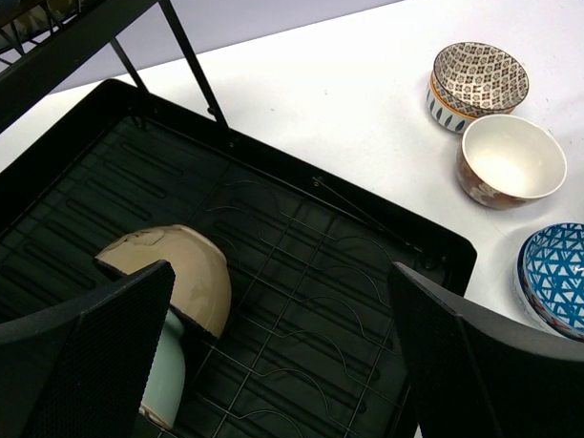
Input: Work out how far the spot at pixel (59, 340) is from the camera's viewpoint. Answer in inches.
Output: It's roughly 3 inches from the lens.
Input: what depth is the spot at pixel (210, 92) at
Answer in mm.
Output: Somewhere near 328 millimeters.
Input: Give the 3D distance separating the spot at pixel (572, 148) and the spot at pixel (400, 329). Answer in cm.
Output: approx 52 centimeters
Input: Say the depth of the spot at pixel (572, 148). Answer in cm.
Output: Approximately 50 centimeters.
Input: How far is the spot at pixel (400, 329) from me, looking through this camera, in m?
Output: 0.13 meters.
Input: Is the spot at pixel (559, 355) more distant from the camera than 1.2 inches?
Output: Yes.
